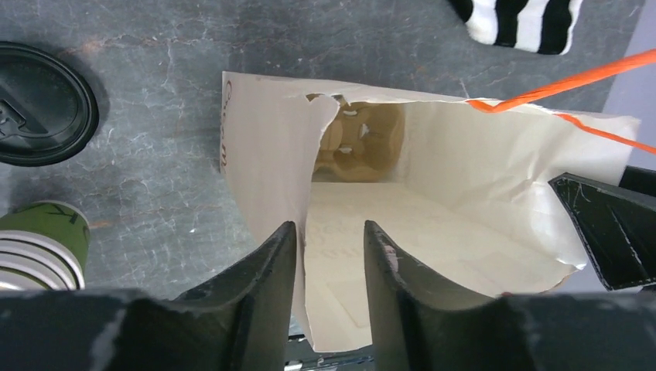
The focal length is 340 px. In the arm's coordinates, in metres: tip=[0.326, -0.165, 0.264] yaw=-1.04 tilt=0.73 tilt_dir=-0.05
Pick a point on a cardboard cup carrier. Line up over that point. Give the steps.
Cardboard cup carrier: pixel (360, 140)
Spot straight below the gripper: (229, 144)
Offset right in the image ≈ 0.151 m
Offset up in the image ≈ -0.003 m
Image right, in the arm's axes = (cos(yaw), sin(yaw)) = (cos(-1.04), sin(-1.04)) = (0.506, -0.862)
Image up, in the arm's axes = (-sin(yaw), cos(yaw)) = (0.862, 0.506)
Move = offset right × image right + offset up × image up = 0.151 × (0.506, -0.862) + (-0.003) × (0.862, 0.506) = (0.074, -0.132) m
New position = tip + move = (0.326, -0.165) + (0.074, -0.132) = (0.400, -0.297) m
Distance to move = √(0.074² + (-0.132)²) = 0.151 m
Lined up before moving (within 0.02 m)? 0.151 ≥ 0.02, so no
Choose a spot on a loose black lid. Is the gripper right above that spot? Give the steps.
Loose black lid: pixel (42, 103)
Spot straight below the gripper: (229, 144)
Offset right in the image ≈ -0.148 m
Offset up in the image ≈ 0.048 m
Image right, in the arm's axes = (cos(yaw), sin(yaw)) = (cos(-1.04), sin(-1.04)) = (0.506, -0.862)
Image up, in the arm's axes = (-sin(yaw), cos(yaw)) = (0.862, 0.506)
Move = offset right × image right + offset up × image up = -0.148 × (0.506, -0.862) + 0.048 × (0.862, 0.506) = (-0.034, 0.152) m
New position = tip + move = (0.326, -0.165) + (-0.034, 0.152) = (0.292, -0.013) m
Distance to move = √((-0.034)² + 0.152²) = 0.156 m
Lined up (within 0.02 m)? 0.156 ≥ 0.02, so no
